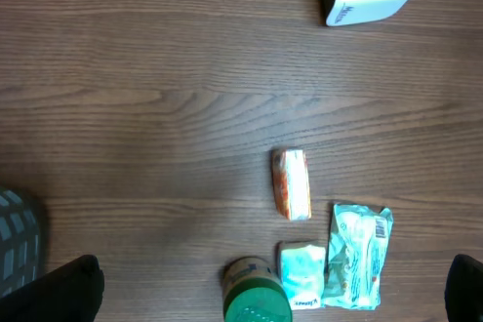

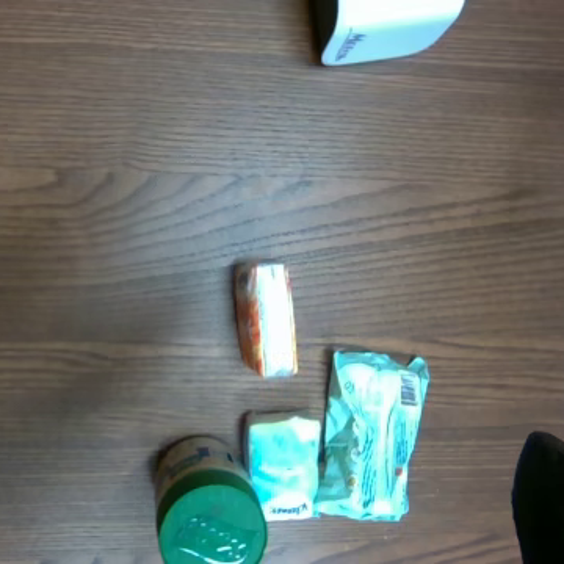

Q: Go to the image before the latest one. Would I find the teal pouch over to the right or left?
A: Right
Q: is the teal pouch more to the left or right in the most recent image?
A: Right
